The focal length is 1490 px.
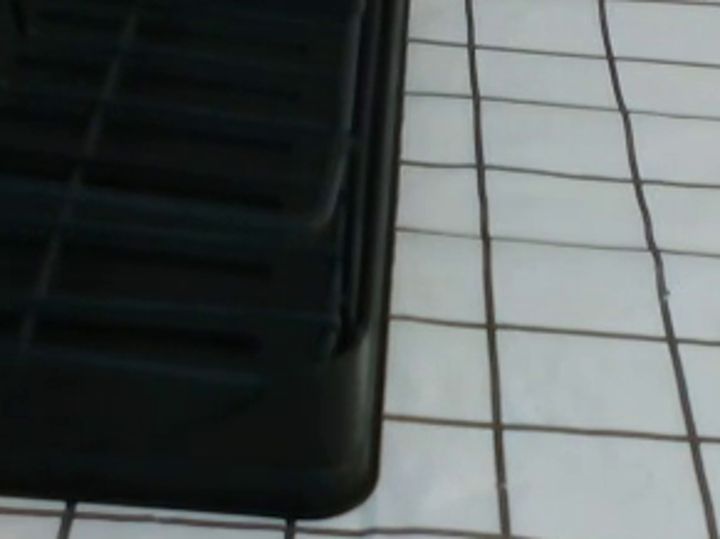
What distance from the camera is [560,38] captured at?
0.561 meters

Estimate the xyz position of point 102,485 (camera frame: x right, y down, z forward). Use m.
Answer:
(-0.061, 0.052, 0.354)

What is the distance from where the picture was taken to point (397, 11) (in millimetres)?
547

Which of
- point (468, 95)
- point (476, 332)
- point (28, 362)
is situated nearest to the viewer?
point (28, 362)

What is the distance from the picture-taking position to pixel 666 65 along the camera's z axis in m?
0.553

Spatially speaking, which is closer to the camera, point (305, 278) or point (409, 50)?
point (305, 278)

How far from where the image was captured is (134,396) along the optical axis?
345 mm

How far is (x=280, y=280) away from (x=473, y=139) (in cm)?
12.1

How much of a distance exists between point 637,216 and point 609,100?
7.2 cm

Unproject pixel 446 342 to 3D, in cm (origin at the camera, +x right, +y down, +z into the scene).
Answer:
(2.4, 2.0, 41.3)

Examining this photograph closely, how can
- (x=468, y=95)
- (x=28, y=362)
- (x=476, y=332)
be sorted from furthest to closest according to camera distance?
(x=468, y=95) > (x=476, y=332) > (x=28, y=362)

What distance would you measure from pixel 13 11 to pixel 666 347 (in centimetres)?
25.3

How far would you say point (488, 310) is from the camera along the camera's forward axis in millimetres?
426

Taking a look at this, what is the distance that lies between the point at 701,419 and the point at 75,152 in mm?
205

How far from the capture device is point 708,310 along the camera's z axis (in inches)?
17.14

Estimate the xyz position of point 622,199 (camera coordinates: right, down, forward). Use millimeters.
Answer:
(84, -23, 479)

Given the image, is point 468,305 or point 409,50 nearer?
point 468,305

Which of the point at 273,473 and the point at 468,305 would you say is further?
the point at 468,305

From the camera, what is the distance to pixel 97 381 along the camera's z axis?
13.51 inches

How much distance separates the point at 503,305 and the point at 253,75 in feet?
0.436

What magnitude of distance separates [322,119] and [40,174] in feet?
0.306

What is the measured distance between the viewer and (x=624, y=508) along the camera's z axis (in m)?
0.368

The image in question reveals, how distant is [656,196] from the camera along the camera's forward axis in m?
0.482
